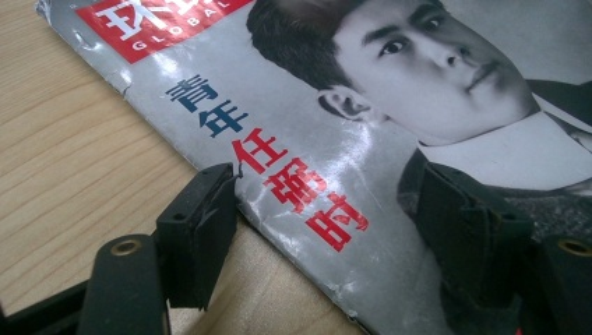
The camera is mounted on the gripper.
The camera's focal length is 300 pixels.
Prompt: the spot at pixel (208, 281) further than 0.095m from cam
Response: No

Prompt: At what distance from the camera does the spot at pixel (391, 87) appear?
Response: 0.136m

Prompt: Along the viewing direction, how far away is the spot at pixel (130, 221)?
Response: 0.104m

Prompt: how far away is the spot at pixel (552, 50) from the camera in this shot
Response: 0.146m

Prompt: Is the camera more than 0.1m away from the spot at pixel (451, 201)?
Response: No

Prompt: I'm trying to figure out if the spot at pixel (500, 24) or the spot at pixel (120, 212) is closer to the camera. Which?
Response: The spot at pixel (120, 212)

